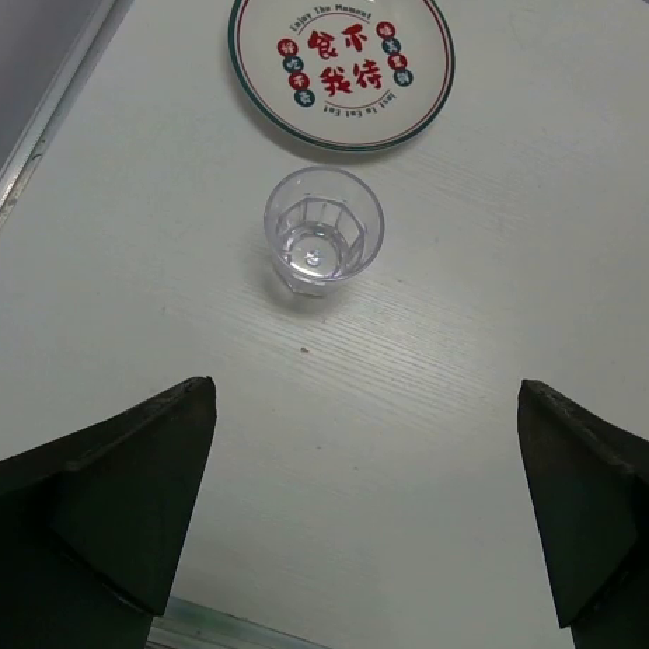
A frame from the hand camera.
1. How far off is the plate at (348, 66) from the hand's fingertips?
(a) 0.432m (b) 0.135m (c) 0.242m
a
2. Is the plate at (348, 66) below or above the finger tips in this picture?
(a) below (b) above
b
